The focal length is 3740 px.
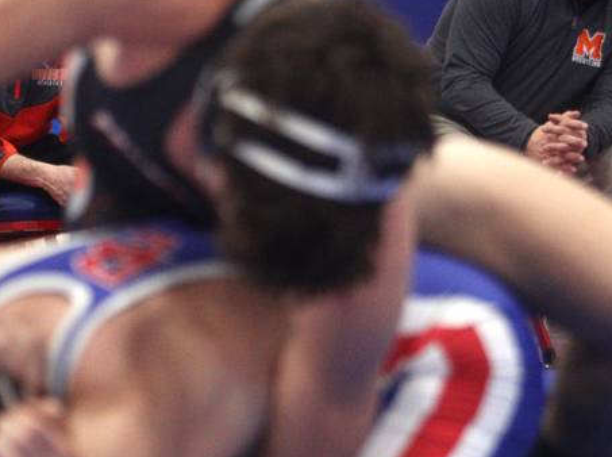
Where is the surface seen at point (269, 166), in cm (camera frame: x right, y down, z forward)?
(-3, -6, 344)

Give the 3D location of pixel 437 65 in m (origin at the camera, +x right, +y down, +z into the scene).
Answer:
(0.38, -0.47, 10.90)

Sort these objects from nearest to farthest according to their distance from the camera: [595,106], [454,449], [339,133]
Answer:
[339,133] → [454,449] → [595,106]

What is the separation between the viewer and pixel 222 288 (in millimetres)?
3861

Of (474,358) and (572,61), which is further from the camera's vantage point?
(572,61)

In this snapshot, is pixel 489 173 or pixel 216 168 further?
pixel 489 173

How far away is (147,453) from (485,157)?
38.7 inches

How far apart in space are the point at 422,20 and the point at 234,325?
45.3 ft

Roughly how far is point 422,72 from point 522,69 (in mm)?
7223

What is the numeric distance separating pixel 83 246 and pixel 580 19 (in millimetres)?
6909

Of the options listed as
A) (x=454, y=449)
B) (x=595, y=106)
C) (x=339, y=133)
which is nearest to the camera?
(x=339, y=133)

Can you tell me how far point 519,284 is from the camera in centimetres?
439

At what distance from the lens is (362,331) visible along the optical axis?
12.3 feet

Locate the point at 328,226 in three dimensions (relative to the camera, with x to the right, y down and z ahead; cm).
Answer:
(2, 0, 346)

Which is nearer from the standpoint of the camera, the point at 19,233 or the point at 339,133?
the point at 339,133

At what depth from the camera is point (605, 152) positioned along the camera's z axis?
10.7 meters

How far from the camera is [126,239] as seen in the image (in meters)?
4.02

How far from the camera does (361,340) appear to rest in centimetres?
378

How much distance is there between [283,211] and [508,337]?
3.44ft

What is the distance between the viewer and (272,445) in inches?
152

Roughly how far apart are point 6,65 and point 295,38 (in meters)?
0.38

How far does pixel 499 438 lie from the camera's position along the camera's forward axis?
171 inches

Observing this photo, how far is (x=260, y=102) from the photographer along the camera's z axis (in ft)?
11.3
